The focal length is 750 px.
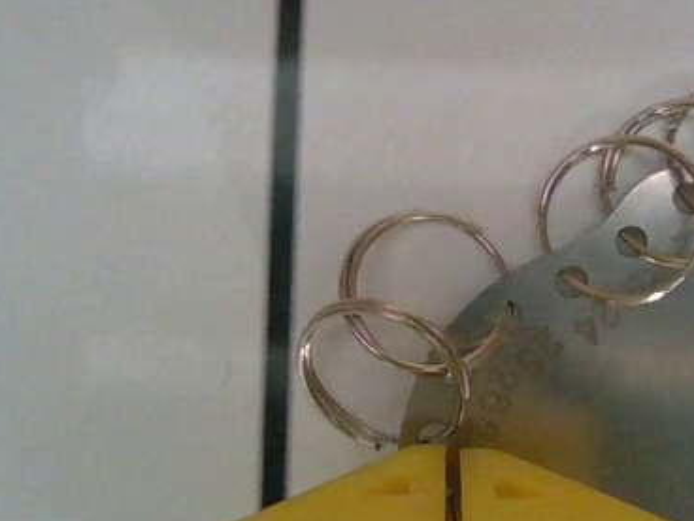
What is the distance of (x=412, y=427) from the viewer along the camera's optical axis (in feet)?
0.335

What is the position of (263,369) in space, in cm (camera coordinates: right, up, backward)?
(-1.1, -1.5, -10.6)

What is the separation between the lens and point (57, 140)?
0.110m

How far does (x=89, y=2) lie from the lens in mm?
109

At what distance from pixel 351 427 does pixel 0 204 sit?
58 millimetres

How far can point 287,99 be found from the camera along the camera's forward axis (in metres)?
0.105

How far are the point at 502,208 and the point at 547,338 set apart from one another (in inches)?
0.74

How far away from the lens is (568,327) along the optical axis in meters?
0.097

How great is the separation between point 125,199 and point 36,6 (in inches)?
1.21

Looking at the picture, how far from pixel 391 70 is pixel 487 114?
0.015 metres

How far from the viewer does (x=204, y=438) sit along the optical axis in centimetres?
10.7

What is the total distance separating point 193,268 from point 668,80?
0.072 metres

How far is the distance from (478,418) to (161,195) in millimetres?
53

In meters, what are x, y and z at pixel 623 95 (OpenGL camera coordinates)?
(0.039, 0.023, -0.099)

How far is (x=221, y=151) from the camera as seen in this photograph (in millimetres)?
107

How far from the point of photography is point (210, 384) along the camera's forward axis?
107 millimetres

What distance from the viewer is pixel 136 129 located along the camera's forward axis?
108 millimetres

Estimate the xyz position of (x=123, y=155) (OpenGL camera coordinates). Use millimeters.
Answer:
(-31, 15, -108)
